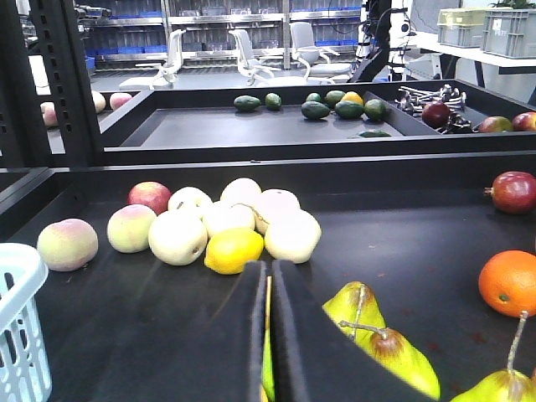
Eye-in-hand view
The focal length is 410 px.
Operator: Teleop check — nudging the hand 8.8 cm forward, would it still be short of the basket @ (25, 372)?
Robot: Yes
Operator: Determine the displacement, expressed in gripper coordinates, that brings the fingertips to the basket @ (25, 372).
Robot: 20.9 cm left; 21.1 cm down; 18.4 cm forward
